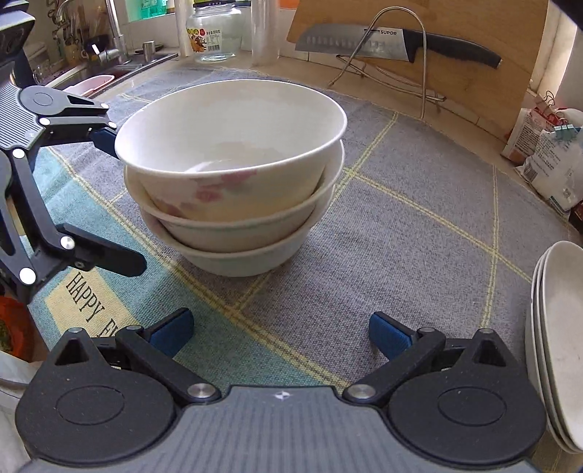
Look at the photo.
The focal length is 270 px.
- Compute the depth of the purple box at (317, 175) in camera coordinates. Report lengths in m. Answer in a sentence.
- I'd need a view that shows the purple box, and this one doesn't.
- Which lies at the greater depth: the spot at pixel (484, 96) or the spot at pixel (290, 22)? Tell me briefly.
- Farther: the spot at pixel (290, 22)
